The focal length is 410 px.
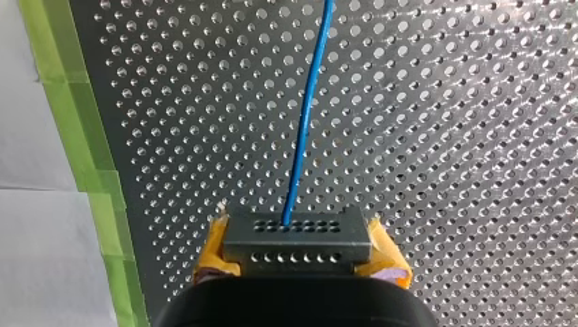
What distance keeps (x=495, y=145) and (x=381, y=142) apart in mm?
103

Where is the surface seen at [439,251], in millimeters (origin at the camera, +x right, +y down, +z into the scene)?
(156, 80, 433)

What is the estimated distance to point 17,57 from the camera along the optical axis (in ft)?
1.303

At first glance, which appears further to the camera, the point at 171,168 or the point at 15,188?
the point at 15,188

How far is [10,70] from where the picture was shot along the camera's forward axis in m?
0.403

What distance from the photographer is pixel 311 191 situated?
1.387 ft

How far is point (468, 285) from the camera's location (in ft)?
1.474

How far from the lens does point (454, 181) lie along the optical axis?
0.400m

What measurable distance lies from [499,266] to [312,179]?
0.714ft

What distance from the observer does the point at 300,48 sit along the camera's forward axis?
14.47 inches

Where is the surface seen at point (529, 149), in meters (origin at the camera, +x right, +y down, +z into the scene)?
(0.219, -0.024, 0.379)

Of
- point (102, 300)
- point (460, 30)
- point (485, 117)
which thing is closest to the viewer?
point (460, 30)

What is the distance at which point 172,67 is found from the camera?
0.384m

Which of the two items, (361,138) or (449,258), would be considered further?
(449,258)

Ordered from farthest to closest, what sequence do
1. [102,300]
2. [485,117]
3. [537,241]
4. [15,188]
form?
1. [102,300]
2. [15,188]
3. [537,241]
4. [485,117]

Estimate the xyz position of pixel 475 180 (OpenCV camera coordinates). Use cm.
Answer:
(17.7, 0.5, 39.7)

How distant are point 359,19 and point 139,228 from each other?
1.043ft

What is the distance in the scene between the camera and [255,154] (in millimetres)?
410

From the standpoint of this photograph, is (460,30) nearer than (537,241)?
Yes

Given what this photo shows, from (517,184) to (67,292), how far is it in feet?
1.752

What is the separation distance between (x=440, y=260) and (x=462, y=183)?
9.4 cm

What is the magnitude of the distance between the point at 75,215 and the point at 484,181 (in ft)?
1.434

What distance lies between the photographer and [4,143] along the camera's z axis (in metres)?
0.439
